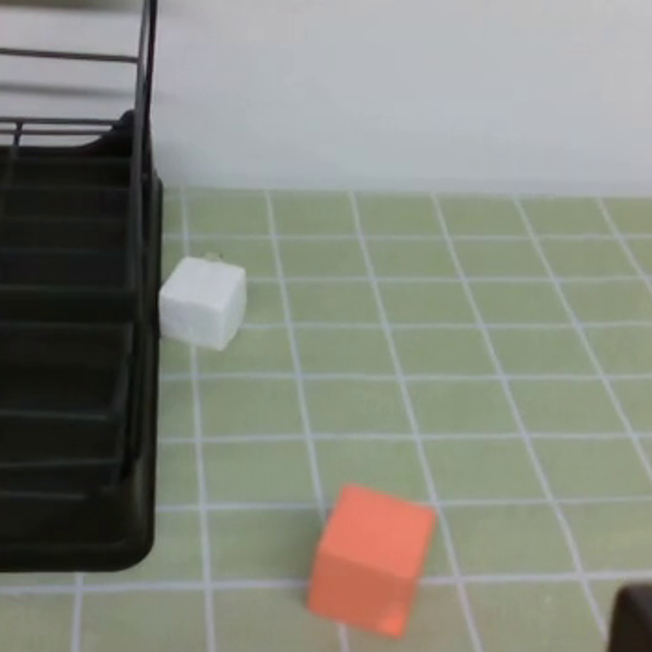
Q1. Which way would a fan aimed from the orange block at (371, 552) at the white cube at (202, 297) push the air, right or left as seen by the camera?
A1. left

Q2. If this photo were rotated 90 degrees counterclockwise, would the white cube at (202, 297) end up above or below the orange block at (371, 552)?
A2. below

Q3. Suppose the picture is drawn on a screen starting at its top row. Which shows up first, the white cube at (202, 297) or the orange block at (371, 552)?
A3. the white cube

